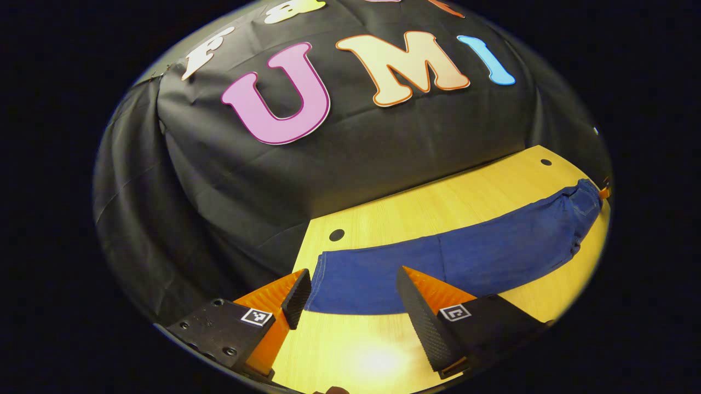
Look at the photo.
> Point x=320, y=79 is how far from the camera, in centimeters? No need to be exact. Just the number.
35
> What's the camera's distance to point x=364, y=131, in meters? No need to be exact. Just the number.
0.44
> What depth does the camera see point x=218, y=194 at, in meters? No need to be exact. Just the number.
0.57
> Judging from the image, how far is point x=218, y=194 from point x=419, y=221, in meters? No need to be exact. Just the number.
0.75
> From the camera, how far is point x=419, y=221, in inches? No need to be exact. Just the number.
18
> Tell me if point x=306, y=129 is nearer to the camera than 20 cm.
Nope.
